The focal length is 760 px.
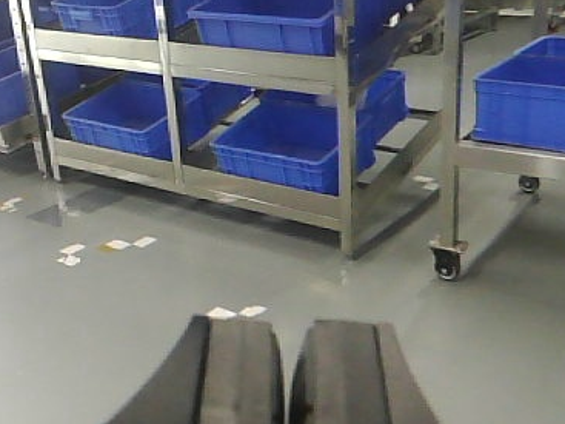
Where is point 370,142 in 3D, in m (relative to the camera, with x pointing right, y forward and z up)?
(0.259, 2.240, 0.204)

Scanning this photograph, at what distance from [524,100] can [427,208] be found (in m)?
0.654

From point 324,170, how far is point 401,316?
1.513 feet

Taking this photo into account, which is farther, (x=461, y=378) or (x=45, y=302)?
(x=45, y=302)

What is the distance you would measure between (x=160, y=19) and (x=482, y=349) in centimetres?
127.8

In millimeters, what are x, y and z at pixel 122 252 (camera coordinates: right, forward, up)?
(-467, 2220, -117)

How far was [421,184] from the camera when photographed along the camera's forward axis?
2577 mm

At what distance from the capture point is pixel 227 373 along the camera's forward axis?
0.099m

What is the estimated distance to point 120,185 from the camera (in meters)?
2.722

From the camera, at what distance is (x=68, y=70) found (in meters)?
2.742

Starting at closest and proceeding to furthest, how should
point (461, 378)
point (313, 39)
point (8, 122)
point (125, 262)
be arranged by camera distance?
point (461, 378) → point (313, 39) → point (125, 262) → point (8, 122)

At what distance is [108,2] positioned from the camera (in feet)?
8.140

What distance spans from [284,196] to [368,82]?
399mm

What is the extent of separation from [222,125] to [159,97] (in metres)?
0.330

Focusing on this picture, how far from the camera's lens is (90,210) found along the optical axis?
252.1 cm

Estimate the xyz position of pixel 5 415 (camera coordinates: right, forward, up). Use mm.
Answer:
(-561, 1546, -412)

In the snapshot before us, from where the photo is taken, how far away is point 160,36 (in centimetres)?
221.3

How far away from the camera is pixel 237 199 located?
7.414ft

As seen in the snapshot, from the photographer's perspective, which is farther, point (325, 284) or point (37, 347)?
point (325, 284)

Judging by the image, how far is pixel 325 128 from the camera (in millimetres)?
2352

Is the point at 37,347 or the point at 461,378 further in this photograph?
the point at 37,347

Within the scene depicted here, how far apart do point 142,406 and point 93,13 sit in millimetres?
2414

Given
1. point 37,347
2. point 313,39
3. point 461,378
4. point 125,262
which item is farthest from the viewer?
point 125,262
